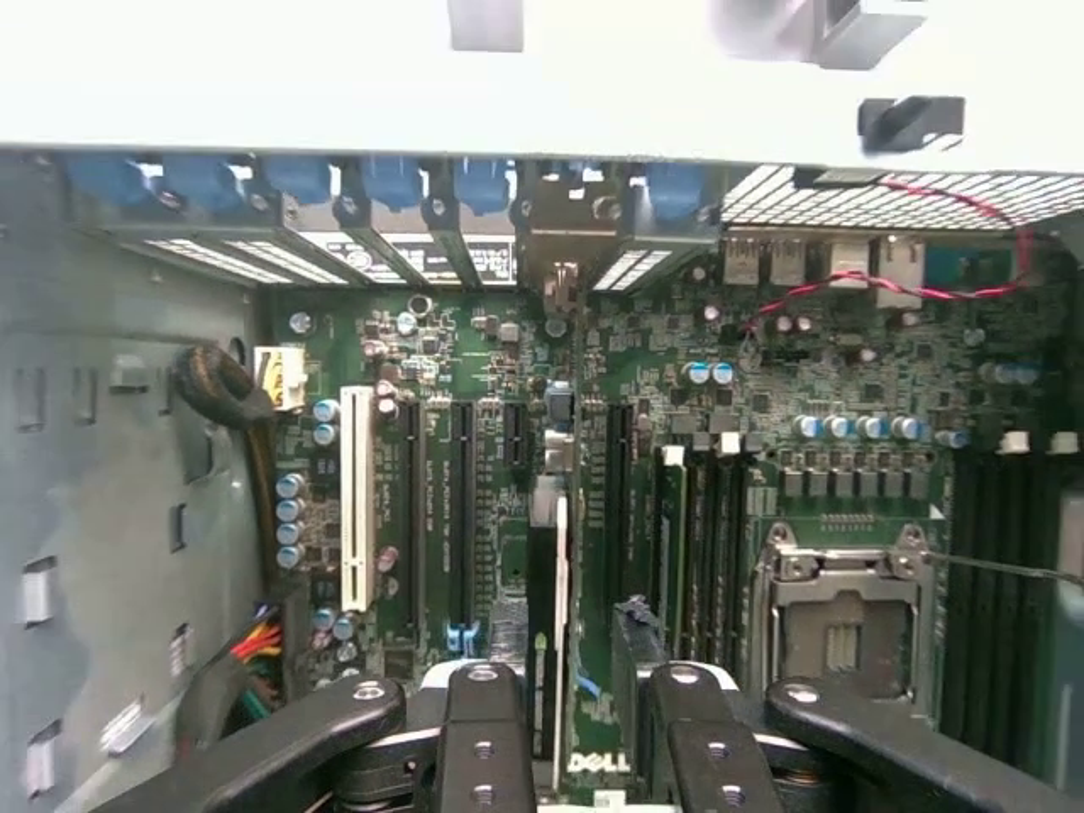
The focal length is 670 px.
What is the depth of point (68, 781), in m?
0.16
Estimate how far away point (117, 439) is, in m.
0.17
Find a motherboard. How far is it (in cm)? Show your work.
Position in the image: (713, 456)
Edges: (278, 562), (958, 483)
Size in pixels = √((958 - 278)² + (562 - 483)²) = 685 px
Real size ≈ 27.6 cm
Depth = focal length · real size / size in pixels = 670 · 27.6 / 685 = 27.0 cm
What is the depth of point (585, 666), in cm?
26.9
